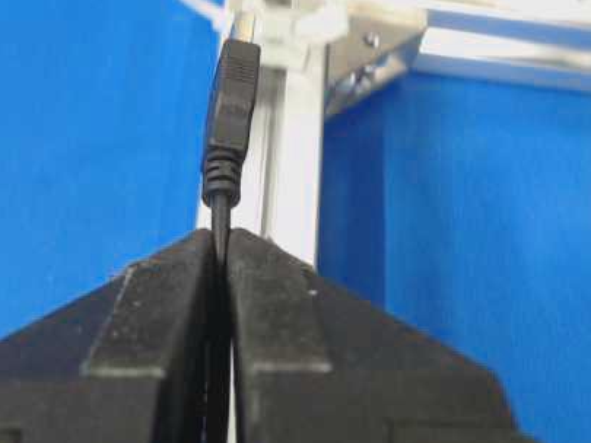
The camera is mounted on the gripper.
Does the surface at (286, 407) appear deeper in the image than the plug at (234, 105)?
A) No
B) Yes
A
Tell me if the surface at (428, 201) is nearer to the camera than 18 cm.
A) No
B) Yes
A
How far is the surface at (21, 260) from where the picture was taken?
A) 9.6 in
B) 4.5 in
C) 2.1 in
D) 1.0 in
A
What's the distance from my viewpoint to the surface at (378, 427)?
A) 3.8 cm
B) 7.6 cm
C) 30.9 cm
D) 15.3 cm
B
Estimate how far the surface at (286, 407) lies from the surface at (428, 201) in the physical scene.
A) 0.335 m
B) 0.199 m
B
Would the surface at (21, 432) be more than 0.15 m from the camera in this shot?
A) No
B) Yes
A
